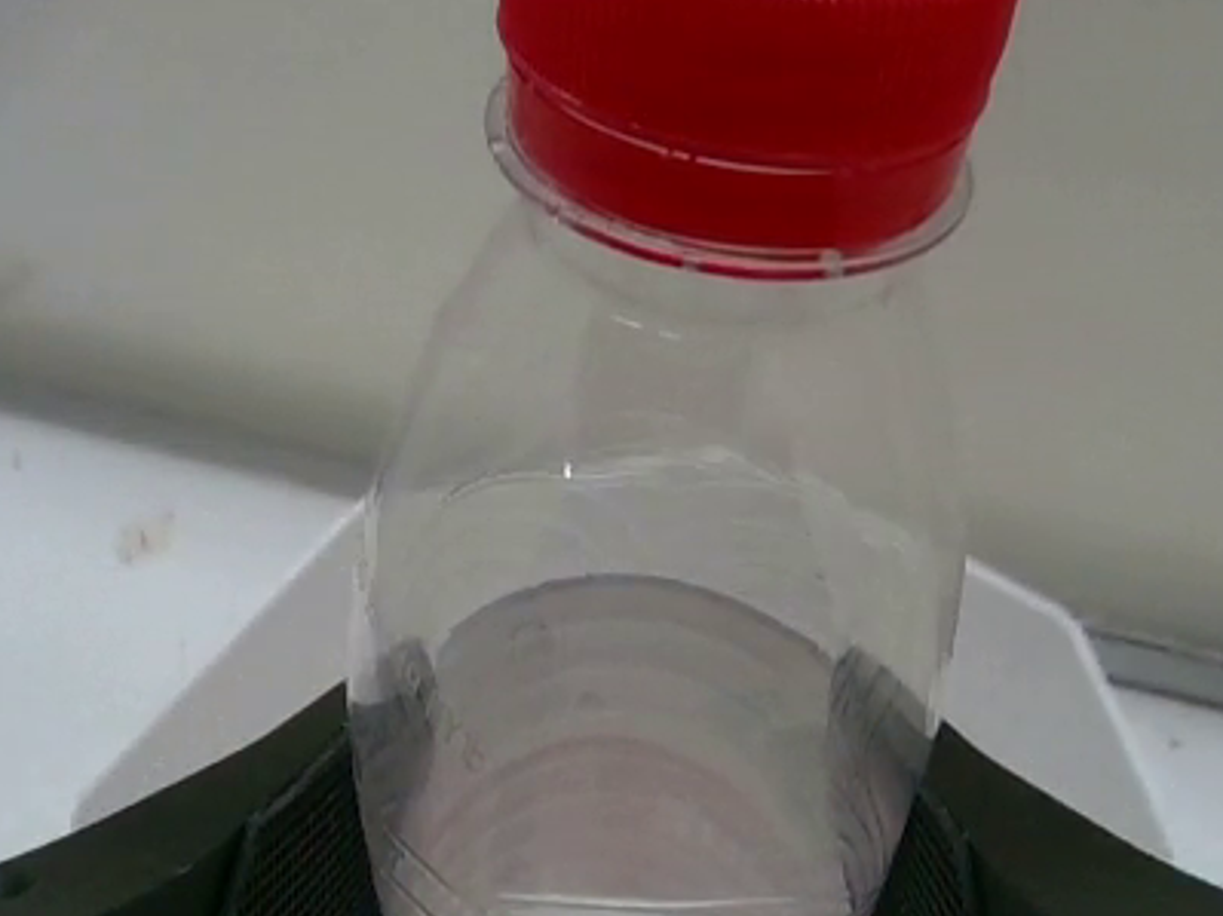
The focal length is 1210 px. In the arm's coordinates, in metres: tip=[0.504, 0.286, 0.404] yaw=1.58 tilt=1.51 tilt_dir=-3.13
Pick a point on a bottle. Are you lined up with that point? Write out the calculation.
Bottle: pixel (654, 871)
Going straight down, the gripper lands at: (633, 669)
Error right in the picture ≈ 0.004 m
Error up in the picture ≈ -0.034 m
Picture right, in the arm's axes = (cos(yaw), sin(yaw)) = (cos(1.58), sin(1.58)) = (-0.009, 1.000)
Picture up, in the arm's axes = (-sin(yaw), cos(yaw)) = (-1.000, -0.009)
Move = error right × picture right + error up × picture up = 0.004 × (-0.009, 1.000) + (-0.034) × (-1.000, -0.009) = (0.034, 0.004) m
New position = tip + move = (0.504, 0.286) + (0.034, 0.004) = (0.538, 0.290) m
Distance to move = √(0.034² + 0.004²) = 0.034 m
Lined up (within 0.02 m)? 0.034 ≥ 0.02, so no
